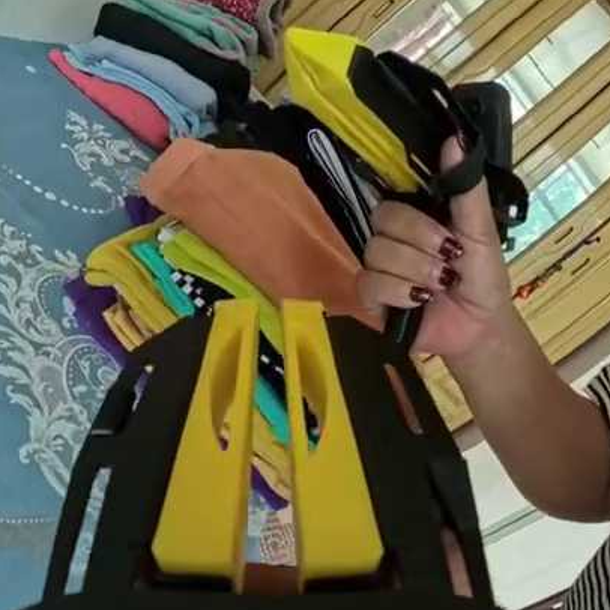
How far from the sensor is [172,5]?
0.954 metres

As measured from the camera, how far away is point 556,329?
1.846m

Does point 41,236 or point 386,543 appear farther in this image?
point 41,236

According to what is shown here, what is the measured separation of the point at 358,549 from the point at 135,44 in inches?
50.07

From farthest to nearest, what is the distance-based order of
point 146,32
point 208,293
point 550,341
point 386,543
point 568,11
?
point 550,341 > point 568,11 > point 146,32 > point 208,293 > point 386,543

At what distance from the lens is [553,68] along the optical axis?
4.822 feet

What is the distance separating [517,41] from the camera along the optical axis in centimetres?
143.5

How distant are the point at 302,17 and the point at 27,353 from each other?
163.7cm

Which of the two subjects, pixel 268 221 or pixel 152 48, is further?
pixel 152 48

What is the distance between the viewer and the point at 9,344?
16.22 inches

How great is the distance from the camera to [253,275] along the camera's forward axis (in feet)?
1.698

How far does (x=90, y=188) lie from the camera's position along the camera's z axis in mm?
747

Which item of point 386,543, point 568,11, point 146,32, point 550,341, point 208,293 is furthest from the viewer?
point 550,341

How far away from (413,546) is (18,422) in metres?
0.446

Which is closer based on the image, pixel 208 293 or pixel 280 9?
pixel 208 293

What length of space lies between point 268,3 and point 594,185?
1553mm

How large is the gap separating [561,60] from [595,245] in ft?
2.700

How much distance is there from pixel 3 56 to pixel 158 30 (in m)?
0.414

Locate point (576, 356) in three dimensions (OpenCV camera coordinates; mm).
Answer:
(1365, 243, 1875)

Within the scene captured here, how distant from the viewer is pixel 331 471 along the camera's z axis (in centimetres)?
7.7

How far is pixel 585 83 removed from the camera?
1463mm

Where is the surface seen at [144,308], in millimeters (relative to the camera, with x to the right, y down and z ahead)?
(-215, 3, 542)

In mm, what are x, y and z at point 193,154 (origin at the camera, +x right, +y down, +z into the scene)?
(-134, -185, 484)
